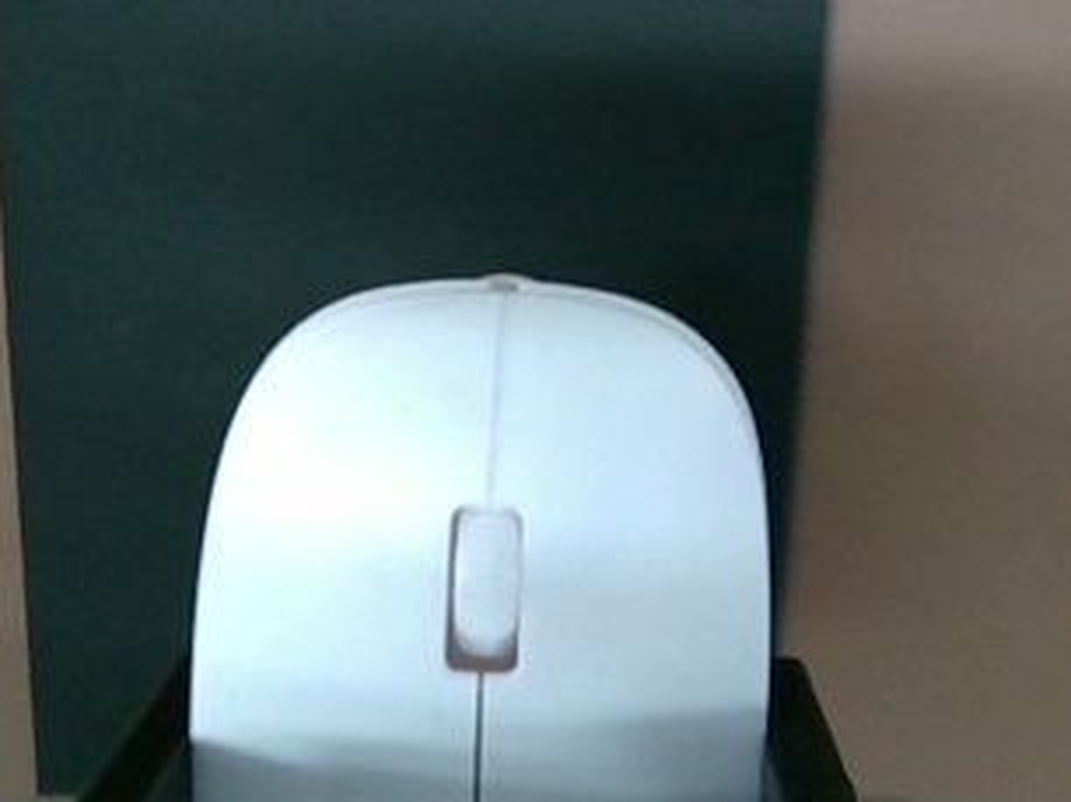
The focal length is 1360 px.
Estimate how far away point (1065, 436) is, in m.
0.26
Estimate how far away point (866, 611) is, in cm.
27.2
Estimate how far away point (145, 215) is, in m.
0.27
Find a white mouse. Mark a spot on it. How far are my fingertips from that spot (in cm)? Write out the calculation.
Where the fingertips would meet: at (485, 724), depth ≈ 16.4 cm
White mouse: at (477, 705), depth ≈ 12.6 cm
Forward = object depth - fingertip depth = 12.6 - 16.4 = -3.8 cm
Right of the fingertips ≈ 0.2 cm
Down from the fingertips ≈ -1.6 cm
Total distance = sqrt(forward^2 + right^2 + down^2) = sqrt((-3.8)^2 + 0.2^2 + (-1.6)^2) = 4.1 cm
